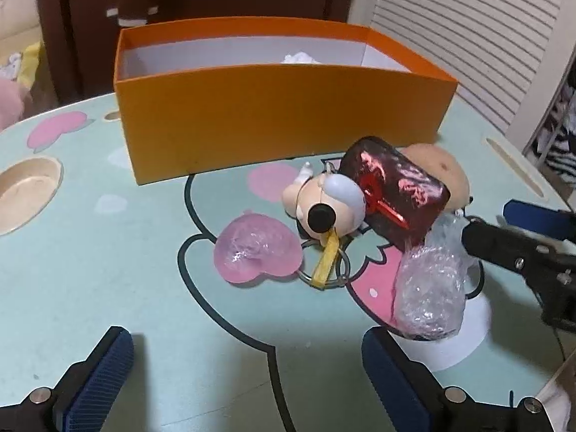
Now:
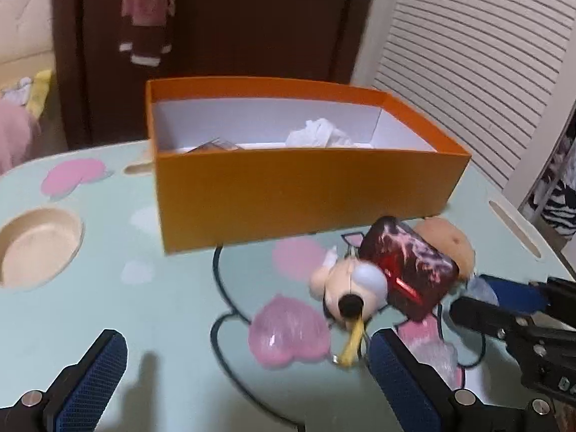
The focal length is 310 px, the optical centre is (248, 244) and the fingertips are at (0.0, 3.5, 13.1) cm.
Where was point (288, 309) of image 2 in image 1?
[258, 225]
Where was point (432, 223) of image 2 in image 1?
[420, 148]
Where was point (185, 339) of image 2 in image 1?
[153, 263]
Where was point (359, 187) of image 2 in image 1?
[336, 108]
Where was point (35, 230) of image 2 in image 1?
[20, 183]
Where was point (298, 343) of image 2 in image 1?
[266, 258]
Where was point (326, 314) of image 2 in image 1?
[301, 233]
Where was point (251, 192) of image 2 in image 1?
[220, 113]
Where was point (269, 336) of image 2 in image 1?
[235, 252]
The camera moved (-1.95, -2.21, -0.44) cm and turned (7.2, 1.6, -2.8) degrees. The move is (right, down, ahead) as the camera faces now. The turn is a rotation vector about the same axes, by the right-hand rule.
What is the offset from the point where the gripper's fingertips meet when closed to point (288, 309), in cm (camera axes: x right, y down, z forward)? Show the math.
In image 1: (258, 225)
Lens distortion: small
Without the rotation = (258, 225) rotated by (-7.2, -1.6, 2.8) degrees = (249, 264)
Parallax in y = 264 − 309 = -45 px
Pixels from centre = 264 − 244 = 20 px
Depth = (focal length × move down − pixels from centre × move ahead) ÷ parallax = (310 × (-2.21) − 20 × (-0.44)) ÷ (-45) = (-685.1 − (-8.8)) ÷ (-45) = -676.3 ÷ (-45) = 15.0 cm
Right of the camera = (x − centre x) × depth ÷ focal length = (288 − 248) × 15.0 ÷ 310 = 1.9 cm
Down from the camera = (y − centre y) × depth ÷ focal length = (309 − 244) × 15.0 ÷ 310 = 3.1 cm
Offset = (right, down, depth) − fingertips = (1.9, 3.1, 15.0) − (0.0, 3.5, 13.1) = (1.9, -0.4, 1.9) cm
Between the fingers? no
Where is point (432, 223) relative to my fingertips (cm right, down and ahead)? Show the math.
In image 1: (420, 148)
Lens distortion: too large to triangulate
Estimated depth ≈ 18.3 cm
Right of the camera ≈ 12.4 cm
Down from the camera ≈ -1.5 cm
Offset = (right, down, depth) − fingertips = (12.4, -1.5, 18.3) − (0.0, 3.5, 13.1) = (12.4, -5.0, 5.2) cm
Between the fingers? no
